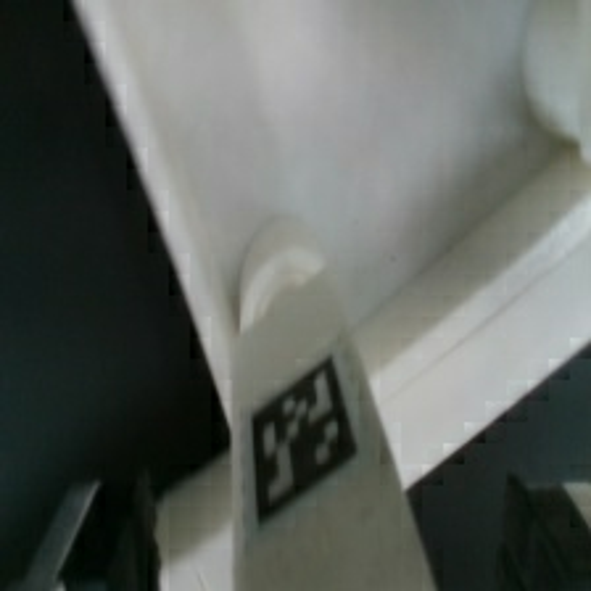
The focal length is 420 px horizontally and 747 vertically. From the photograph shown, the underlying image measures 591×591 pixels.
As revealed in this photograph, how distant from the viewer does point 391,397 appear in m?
0.14

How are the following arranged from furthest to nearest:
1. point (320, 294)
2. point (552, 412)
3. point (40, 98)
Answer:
point (552, 412), point (40, 98), point (320, 294)

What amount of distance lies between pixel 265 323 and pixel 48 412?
0.307ft

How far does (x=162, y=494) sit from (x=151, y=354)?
0.109 feet

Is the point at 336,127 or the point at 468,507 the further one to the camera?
the point at 468,507

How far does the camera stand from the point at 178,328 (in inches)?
5.98

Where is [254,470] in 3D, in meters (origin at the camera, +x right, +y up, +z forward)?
(-0.009, -0.021, 0.085)

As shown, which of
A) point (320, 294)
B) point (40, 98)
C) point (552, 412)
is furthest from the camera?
point (552, 412)

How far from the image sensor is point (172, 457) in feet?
0.53

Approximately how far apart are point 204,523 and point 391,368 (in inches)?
2.83

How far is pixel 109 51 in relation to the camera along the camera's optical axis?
4.26 inches

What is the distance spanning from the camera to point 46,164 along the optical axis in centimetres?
13.7

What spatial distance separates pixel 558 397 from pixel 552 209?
61 millimetres

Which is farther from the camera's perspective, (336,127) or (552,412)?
(552,412)

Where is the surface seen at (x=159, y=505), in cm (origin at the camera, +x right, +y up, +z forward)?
(-5.5, -4.7, 16.4)

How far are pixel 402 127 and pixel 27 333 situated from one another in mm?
138

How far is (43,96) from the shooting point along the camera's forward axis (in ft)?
0.44

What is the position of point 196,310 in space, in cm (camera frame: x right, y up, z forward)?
(-3.0, -0.3, 12.2)

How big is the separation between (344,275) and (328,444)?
7.7 cm

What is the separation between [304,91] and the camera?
142mm

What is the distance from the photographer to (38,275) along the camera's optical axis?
0.14 meters

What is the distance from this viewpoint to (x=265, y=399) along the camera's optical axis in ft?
0.31

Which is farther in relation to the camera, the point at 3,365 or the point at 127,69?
the point at 3,365
